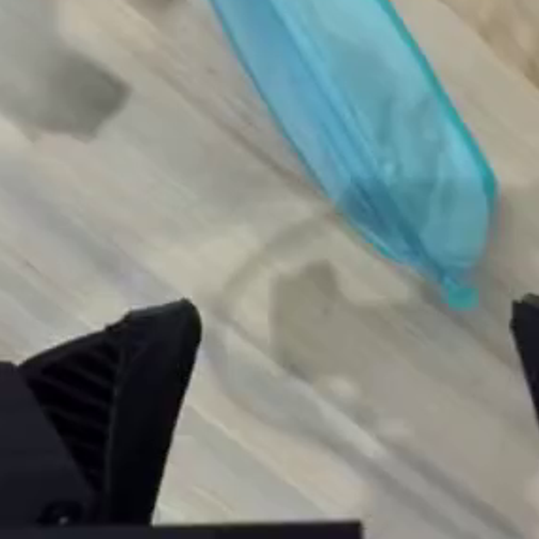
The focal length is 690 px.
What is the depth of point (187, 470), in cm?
43.7
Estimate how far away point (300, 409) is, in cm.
43.1
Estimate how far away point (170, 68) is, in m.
0.400
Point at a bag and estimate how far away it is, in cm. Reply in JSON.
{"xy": [328, 51], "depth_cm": 31.0}
